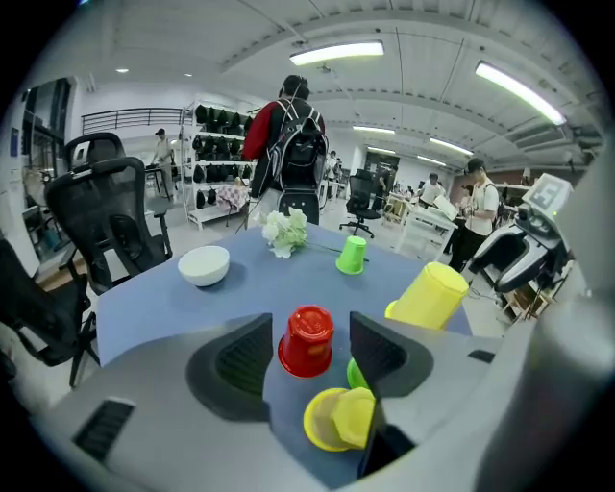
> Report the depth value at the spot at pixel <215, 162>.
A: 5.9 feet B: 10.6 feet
A
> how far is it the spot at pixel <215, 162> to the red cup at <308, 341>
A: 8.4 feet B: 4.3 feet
A
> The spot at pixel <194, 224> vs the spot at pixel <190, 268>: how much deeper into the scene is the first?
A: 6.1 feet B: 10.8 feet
A
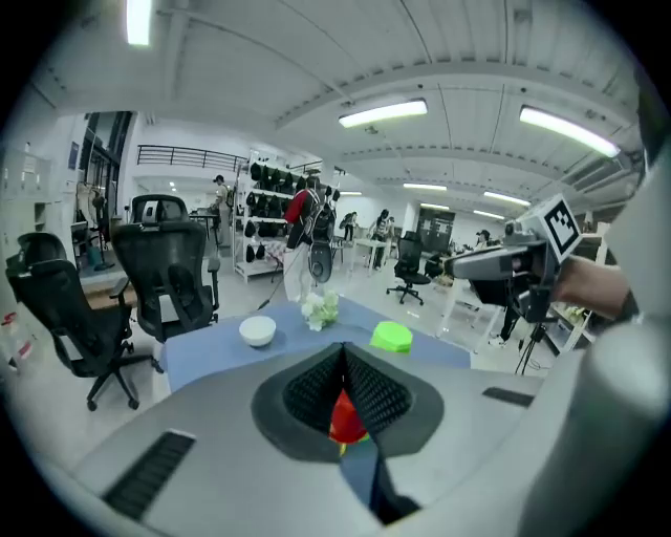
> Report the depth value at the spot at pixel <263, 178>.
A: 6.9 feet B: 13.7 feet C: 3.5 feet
A
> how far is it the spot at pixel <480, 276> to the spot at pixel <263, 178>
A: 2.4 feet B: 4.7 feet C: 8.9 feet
C
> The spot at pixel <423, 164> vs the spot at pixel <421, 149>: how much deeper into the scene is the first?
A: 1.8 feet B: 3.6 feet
A
